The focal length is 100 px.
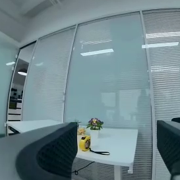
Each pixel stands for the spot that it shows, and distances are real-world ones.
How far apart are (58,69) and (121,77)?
984 mm

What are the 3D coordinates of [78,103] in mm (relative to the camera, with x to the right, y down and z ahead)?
(-139, 170, 1275)

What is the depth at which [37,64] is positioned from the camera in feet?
6.08

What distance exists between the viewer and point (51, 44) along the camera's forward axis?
5.892 ft

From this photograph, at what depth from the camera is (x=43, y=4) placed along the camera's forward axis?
214.1 centimetres

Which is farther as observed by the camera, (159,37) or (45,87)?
(45,87)

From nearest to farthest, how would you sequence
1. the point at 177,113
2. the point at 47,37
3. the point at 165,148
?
1. the point at 165,148
2. the point at 177,113
3. the point at 47,37

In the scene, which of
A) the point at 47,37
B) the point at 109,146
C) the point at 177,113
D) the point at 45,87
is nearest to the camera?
the point at 109,146

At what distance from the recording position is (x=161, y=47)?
2.839 feet

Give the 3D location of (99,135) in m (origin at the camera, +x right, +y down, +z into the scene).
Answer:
(0.066, 0.372, 0.800)

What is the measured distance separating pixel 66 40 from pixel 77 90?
92.6 centimetres

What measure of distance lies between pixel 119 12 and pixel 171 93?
1.35 m

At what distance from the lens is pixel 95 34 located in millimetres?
1334

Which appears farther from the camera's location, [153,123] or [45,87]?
[45,87]

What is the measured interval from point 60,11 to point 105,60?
5.941ft

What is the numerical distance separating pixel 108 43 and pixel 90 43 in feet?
0.94

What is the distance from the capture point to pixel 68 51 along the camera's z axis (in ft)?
4.99

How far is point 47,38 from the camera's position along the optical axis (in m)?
1.92

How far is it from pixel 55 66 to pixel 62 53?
0.25 meters

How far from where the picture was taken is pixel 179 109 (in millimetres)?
716

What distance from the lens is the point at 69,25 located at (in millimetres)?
1613

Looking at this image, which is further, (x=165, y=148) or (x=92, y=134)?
(x=92, y=134)

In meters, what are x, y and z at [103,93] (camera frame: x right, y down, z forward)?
(0.147, 0.039, 1.138)
